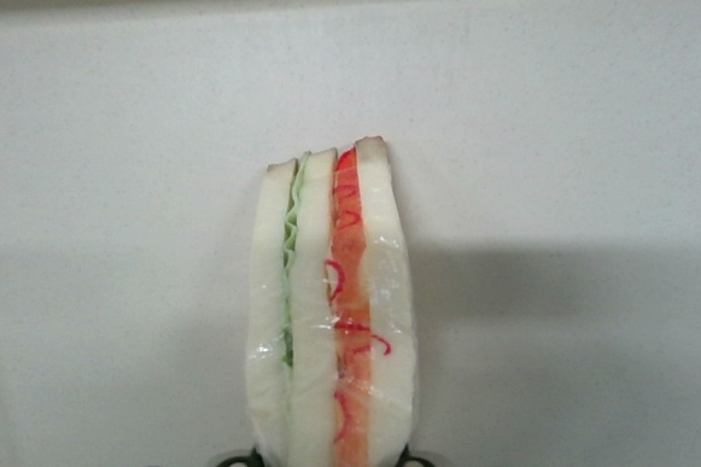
The distance separating the sandwich seen at [332, 345] from the fingertips is 50 mm.
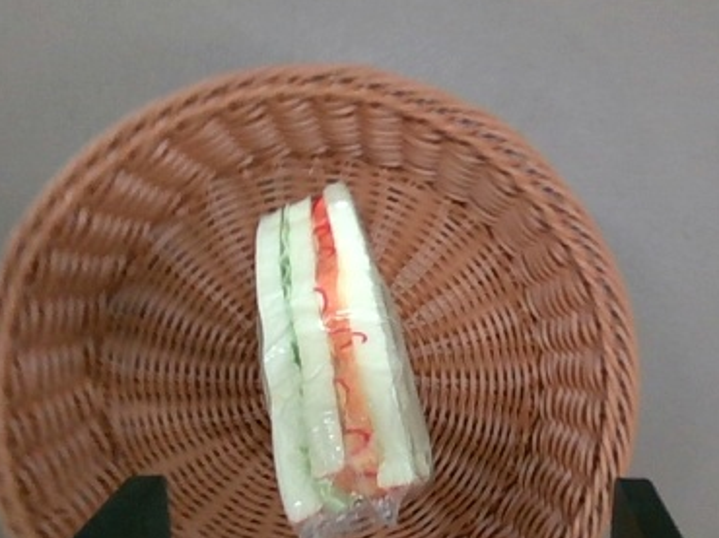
The distance separating the sandwich seen at [337, 352] from the fingertips is 133 mm.
